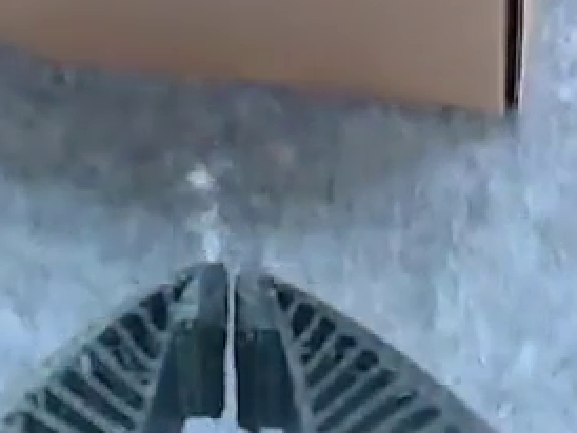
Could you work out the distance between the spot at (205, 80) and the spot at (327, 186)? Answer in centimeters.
Approx. 4.7 centimetres.
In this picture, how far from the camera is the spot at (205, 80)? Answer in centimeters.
Approx. 25.4 centimetres.
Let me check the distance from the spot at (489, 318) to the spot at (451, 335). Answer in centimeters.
Approx. 0.9 centimetres.
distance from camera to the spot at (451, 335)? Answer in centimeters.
Approx. 21.3 centimetres.
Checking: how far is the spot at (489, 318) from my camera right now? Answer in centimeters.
Approx. 21.3 centimetres.
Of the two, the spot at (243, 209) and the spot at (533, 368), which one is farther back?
The spot at (243, 209).
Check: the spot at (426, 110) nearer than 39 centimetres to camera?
Yes.
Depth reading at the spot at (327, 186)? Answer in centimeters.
Approx. 23.5 centimetres.
